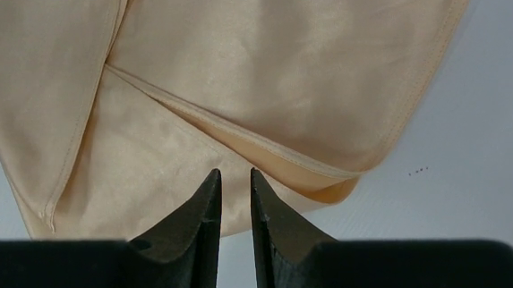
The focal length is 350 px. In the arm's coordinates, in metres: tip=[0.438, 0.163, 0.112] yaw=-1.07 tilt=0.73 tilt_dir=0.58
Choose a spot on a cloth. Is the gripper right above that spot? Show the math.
Cloth: at (141, 48)
Where the gripper would land: (244, 135)
Offset right in the picture ≈ -0.071 m
Offset up in the picture ≈ 0.059 m
Picture right, in the arm's axes = (cos(yaw), sin(yaw)) = (cos(-1.07), sin(-1.07)) = (0.480, -0.877)
Picture up, in the arm's axes = (-sin(yaw), cos(yaw)) = (0.877, 0.480)
Move = offset right × picture right + offset up × picture up = -0.071 × (0.480, -0.877) + 0.059 × (0.877, 0.480) = (0.018, 0.091) m
Goal = tip + move = (0.438, 0.163) + (0.018, 0.091) = (0.456, 0.254) m
Distance to move = √(0.018² + 0.091²) = 0.093 m
Lined up (within 0.02 m)? 0.093 ≥ 0.02, so no
